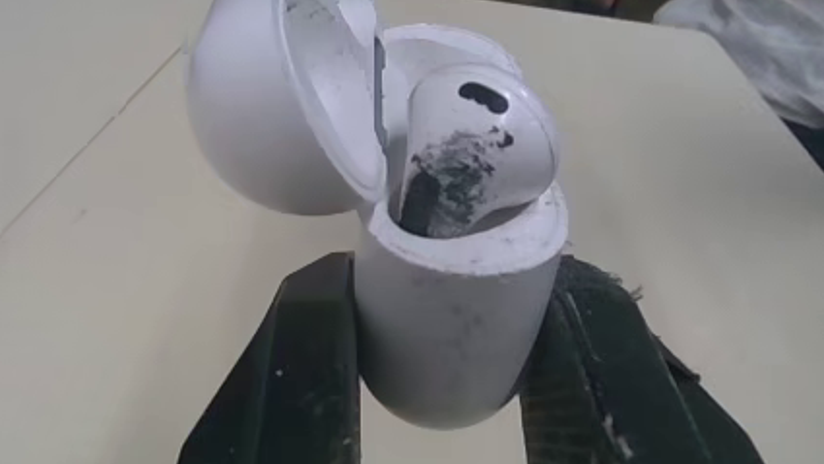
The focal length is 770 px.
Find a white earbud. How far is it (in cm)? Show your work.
Location: (483, 152)
Edges: (408, 147), (557, 159)
Apparent span = √((557 - 408)² + (159 - 147)²) = 149 px
Physical span ≈ 1.4 cm
Distance from the camera = focal length × physical span / apparent span = 770 × 1.4 / 149 = 7.2 cm
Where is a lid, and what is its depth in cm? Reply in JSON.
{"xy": [285, 68], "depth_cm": 6.1}
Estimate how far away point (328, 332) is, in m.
0.071
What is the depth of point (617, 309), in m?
0.073
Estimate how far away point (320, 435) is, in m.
0.062
